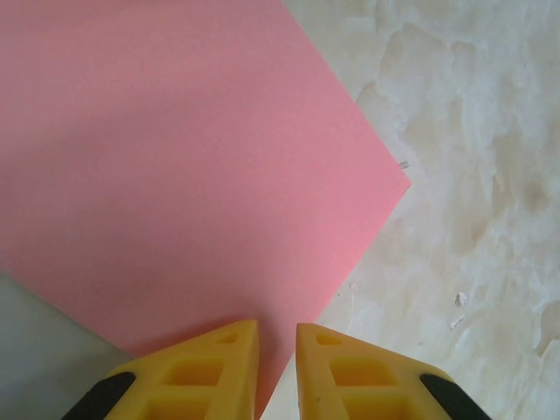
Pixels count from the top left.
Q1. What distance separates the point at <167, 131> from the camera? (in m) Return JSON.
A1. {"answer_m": 0.083}

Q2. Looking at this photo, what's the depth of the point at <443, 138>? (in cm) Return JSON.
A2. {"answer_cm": 14.1}

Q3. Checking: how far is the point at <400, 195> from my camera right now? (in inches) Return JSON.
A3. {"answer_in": 5.0}

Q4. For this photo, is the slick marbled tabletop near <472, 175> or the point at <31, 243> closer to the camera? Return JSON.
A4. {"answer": "point at <31, 243>"}

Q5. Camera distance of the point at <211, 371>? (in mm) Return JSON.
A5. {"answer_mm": 71}

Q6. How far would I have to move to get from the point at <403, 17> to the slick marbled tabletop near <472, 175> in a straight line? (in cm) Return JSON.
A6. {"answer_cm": 7.5}

